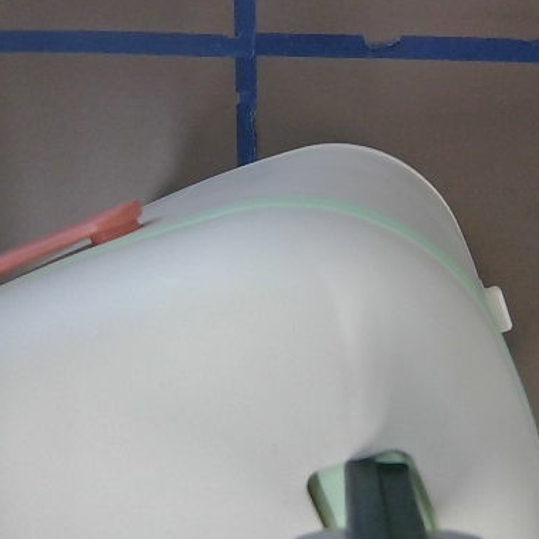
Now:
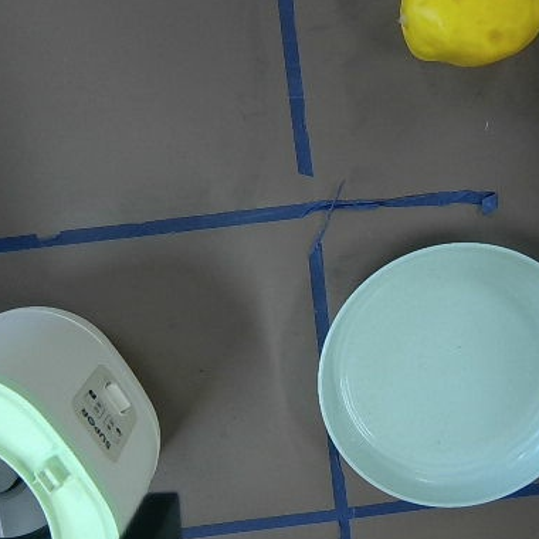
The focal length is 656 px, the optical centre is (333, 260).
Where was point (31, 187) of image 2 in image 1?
out of view
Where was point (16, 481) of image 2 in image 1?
hidden
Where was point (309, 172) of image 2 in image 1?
out of view
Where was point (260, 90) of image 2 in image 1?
out of view
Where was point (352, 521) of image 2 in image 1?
out of view
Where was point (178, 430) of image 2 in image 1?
hidden
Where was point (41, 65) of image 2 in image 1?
out of view
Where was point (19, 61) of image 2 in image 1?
out of view
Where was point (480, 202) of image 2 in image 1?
out of view
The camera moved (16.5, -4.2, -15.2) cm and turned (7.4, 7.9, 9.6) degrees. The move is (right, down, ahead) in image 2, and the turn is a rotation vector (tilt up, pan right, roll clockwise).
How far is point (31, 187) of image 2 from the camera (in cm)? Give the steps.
Same point in image 1: out of view, so can't triangulate
Estimated depth ≈ 44.8 cm
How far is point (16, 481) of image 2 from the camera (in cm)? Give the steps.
Same point in image 1: hidden, so can't triangulate
Estimated depth ≈ 42.0 cm
